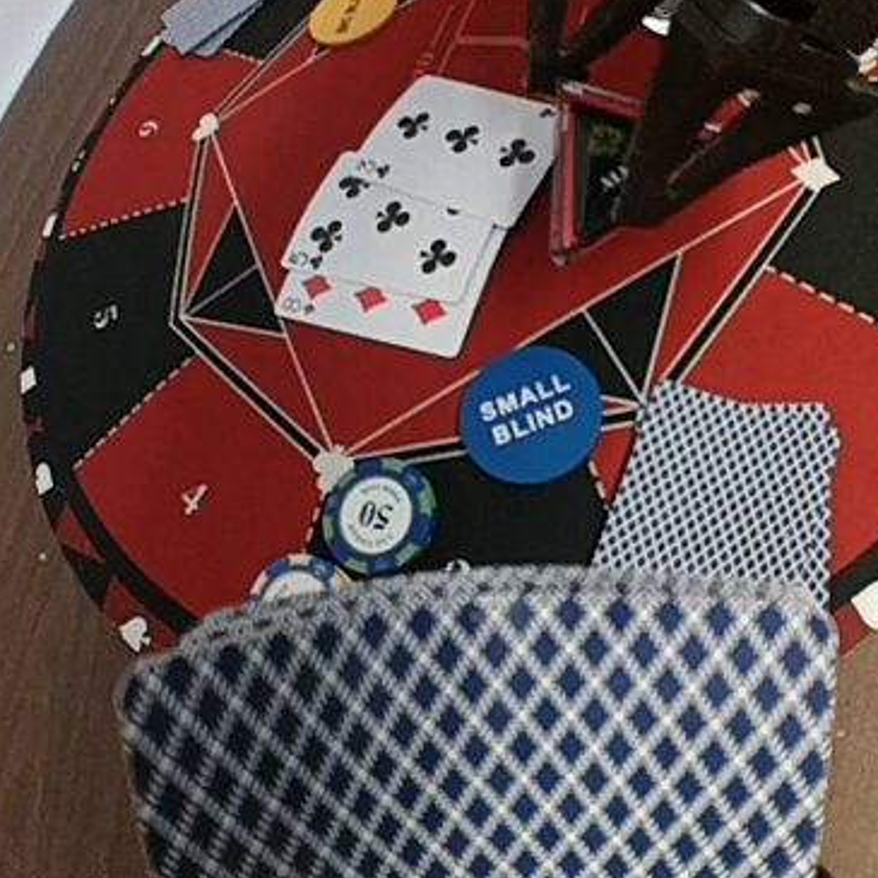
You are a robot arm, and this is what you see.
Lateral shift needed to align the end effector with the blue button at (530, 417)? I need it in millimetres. Right by 3 millimetres
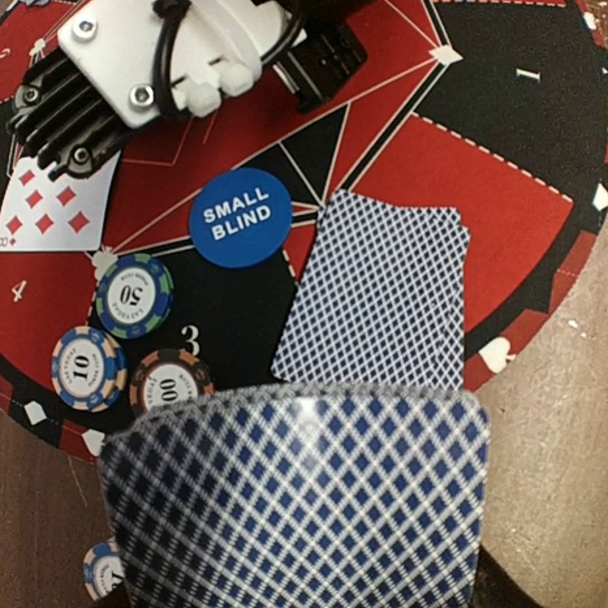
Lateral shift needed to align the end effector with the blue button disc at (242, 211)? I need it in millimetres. Left by 34 millimetres
